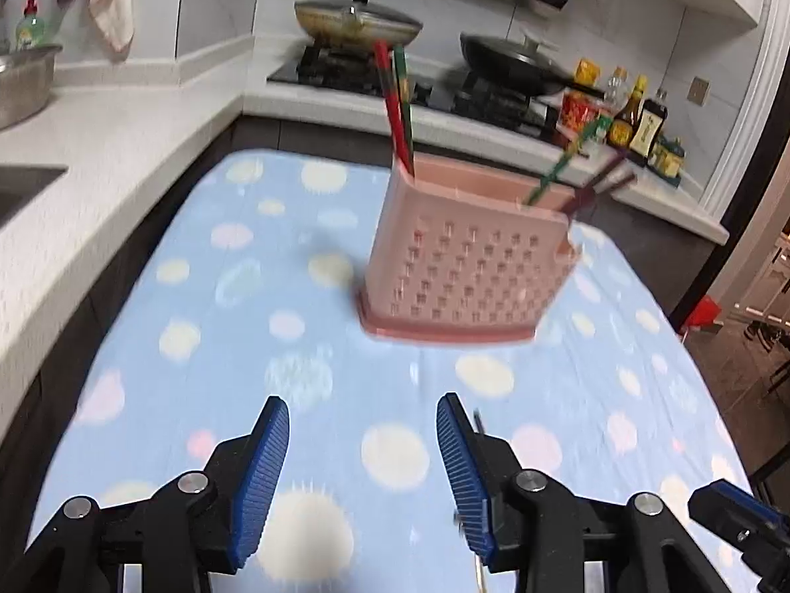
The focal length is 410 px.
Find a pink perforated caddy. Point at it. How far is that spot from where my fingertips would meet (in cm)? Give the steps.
Where the fingertips would meet: at (360, 402), depth ≈ 13.1 cm
Pink perforated caddy: at (465, 265), depth ≈ 31.0 cm
Ahead = object depth - fingertip depth = 31.0 - 13.1 = 17.9 cm
Right of the fingertips ≈ 8.1 cm
Down from the fingertips ≈ -5.9 cm
Straight-line distance = √(ahead² + right² + down²) = √(17.9² + 8.1² + (-5.9)²) = 20.5 cm
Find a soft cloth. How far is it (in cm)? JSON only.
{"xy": [107, 14], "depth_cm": 51.7}
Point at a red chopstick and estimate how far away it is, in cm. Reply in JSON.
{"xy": [384, 62], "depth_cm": 25.2}
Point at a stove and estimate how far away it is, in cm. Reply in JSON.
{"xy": [465, 95], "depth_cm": 81.1}
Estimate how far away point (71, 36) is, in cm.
54.6
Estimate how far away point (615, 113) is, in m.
1.06
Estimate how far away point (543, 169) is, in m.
0.76
